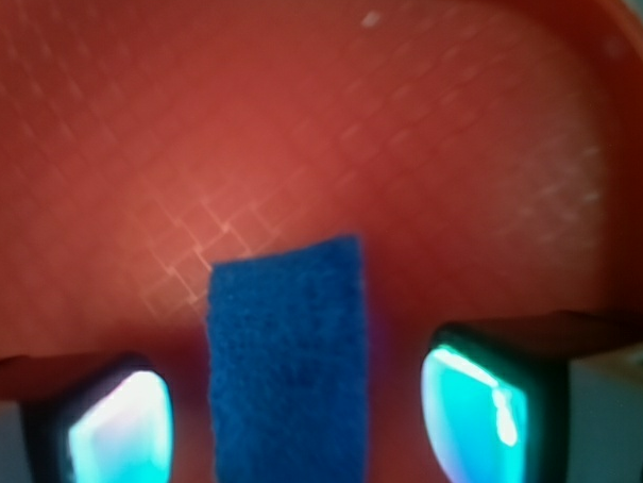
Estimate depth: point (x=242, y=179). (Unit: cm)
Around 9.8 cm.

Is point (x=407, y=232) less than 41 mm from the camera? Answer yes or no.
no

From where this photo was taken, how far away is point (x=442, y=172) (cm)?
Somewhere near 9.8 cm.

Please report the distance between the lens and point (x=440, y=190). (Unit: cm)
The depth is 9.8 cm.

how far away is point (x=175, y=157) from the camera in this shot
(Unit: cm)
Around 9.8 cm.

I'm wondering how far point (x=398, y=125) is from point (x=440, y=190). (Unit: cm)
Looks like 2.2 cm.

